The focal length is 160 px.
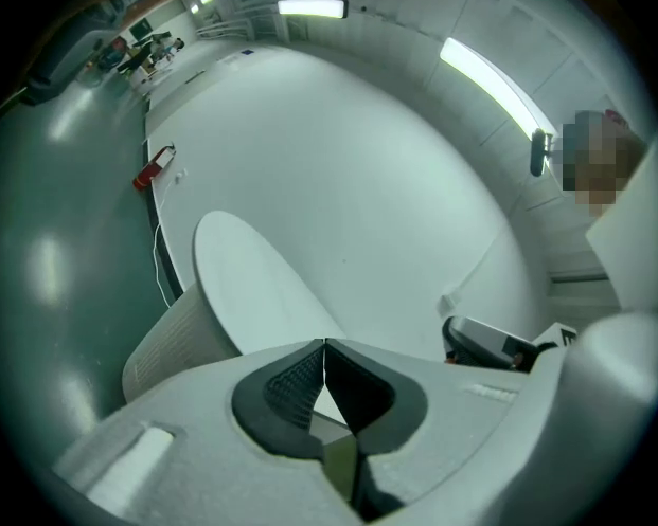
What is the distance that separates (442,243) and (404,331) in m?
0.532

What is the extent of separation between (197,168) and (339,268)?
1269mm

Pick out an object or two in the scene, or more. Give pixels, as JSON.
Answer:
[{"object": "pale ribbed side wall", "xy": [165, 347]}]

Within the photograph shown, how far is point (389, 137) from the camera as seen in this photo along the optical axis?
87.7 cm

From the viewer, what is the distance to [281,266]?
536 mm

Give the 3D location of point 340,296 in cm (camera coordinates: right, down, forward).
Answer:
(5.7, 16.8, 77.6)

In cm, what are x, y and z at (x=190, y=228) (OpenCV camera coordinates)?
(-90.2, -22.5, 83.2)

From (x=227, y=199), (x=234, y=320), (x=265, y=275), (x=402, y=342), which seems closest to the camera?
(x=234, y=320)

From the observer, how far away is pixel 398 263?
787 mm

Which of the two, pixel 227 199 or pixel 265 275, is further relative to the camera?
pixel 227 199

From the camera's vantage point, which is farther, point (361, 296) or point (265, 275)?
point (361, 296)

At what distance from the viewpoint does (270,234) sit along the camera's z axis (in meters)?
0.819

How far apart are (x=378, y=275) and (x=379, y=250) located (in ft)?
0.428

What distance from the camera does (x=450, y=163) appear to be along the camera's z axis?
0.851m

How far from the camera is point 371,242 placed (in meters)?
0.801

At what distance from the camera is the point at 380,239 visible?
0.802 meters

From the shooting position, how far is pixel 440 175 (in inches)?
33.12

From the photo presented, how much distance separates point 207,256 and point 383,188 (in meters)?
0.903
